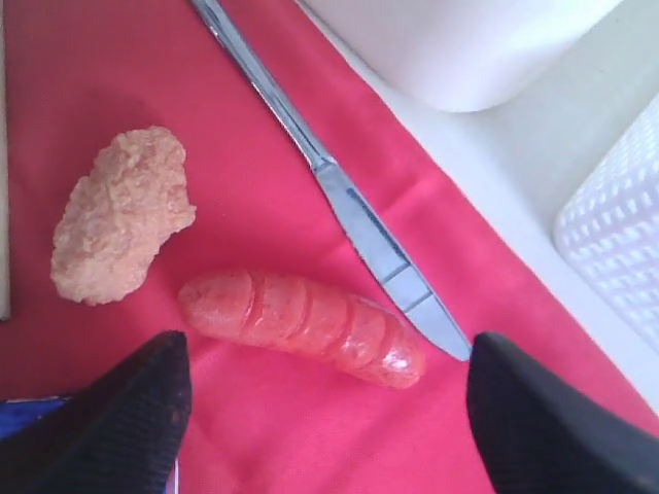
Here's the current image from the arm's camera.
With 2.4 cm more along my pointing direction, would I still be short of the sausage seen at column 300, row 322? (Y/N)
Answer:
Y.
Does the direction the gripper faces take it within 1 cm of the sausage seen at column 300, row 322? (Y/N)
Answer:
N.
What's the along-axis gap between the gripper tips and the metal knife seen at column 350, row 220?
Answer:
10.1 cm.
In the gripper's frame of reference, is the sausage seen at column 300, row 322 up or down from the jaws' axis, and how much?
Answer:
Down by 2.0 cm.
